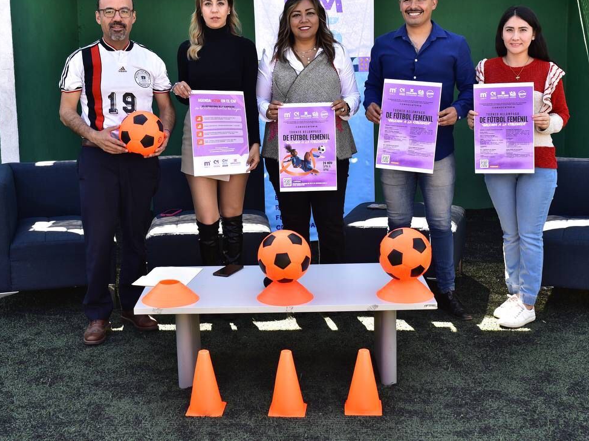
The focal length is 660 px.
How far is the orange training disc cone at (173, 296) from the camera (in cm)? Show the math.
Endpoints: (141, 301), (199, 297)
Real span ≈ 22.8 cm
Span in the image = √((199 − 141)² + (301 − 297)²) = 58 px
Depth = focal length × real span / span in the image = 660 × 22.8 / 58 = 259.4 cm
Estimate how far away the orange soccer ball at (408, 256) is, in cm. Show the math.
Endpoints: (379, 253), (431, 253)
Real span ≈ 20.6 cm
Span in the image = 431 − 379 = 52 px
Depth = focal length × real span / span in the image = 660 × 20.6 / 52 = 261.5 cm
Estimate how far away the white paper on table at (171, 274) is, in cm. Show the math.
Endpoints: (132, 285), (202, 268)
Real span ≈ 32.5 cm
Span in the image = √((202 − 132)² + (285 − 268)²) = 72 px
Depth = focal length × real span / span in the image = 660 × 32.5 / 72 = 297.9 cm
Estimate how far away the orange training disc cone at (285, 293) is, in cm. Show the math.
Endpoints: (257, 296), (313, 294)
Real span ≈ 22.2 cm
Span in the image = √((313 − 257)² + (296 − 294)²) = 56 px
Depth = focal length × real span / span in the image = 660 × 22.2 / 56 = 261.6 cm
